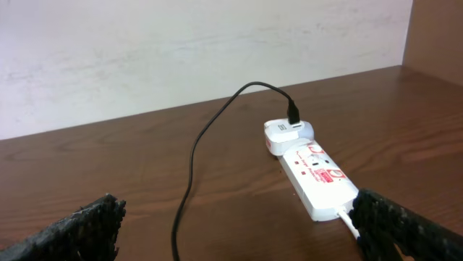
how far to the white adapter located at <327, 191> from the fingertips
around 22.2 centimeters
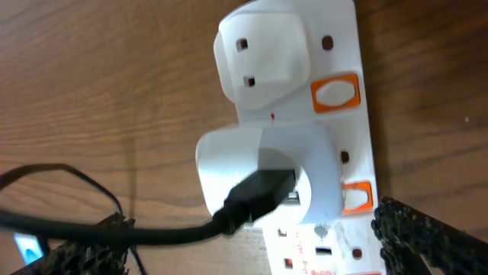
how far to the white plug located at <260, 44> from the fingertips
around 8.3 centimeters
